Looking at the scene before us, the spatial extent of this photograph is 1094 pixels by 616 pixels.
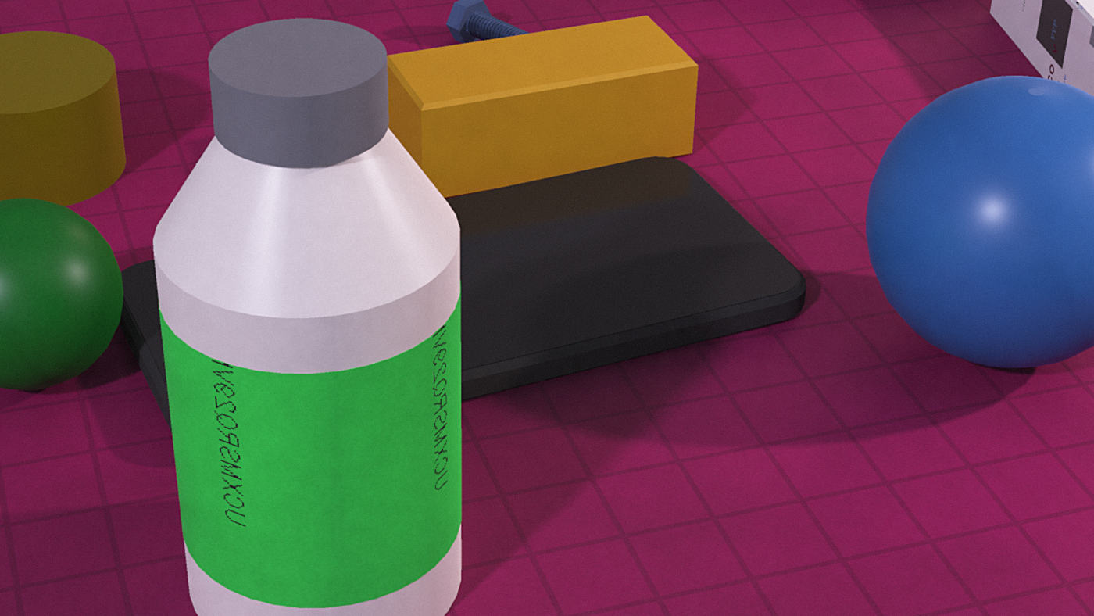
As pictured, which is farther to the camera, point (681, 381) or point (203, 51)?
point (203, 51)

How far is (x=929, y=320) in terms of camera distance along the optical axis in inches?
17.24

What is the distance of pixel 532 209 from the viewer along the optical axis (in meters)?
0.500

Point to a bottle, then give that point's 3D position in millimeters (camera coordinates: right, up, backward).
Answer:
(312,341), at (-40, -6, -331)

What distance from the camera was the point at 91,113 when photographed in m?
0.506

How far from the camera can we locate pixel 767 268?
18.85 inches

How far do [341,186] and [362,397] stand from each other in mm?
38

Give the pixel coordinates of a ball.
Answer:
[991,222]

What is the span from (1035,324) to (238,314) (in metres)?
0.185

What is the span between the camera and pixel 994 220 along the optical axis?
0.419 m

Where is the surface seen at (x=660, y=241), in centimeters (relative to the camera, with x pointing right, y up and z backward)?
(2.8, 1.6, -48.8)

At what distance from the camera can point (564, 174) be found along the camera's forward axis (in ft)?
1.691

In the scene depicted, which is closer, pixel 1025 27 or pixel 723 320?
pixel 723 320

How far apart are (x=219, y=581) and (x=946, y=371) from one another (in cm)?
18.3

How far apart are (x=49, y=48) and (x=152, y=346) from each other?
120 mm

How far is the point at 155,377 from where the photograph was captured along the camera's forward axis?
17.21 inches

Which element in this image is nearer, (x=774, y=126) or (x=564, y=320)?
(x=564, y=320)

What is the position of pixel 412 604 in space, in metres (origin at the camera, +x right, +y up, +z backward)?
(-0.025, -0.056, -0.373)

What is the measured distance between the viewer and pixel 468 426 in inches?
17.18
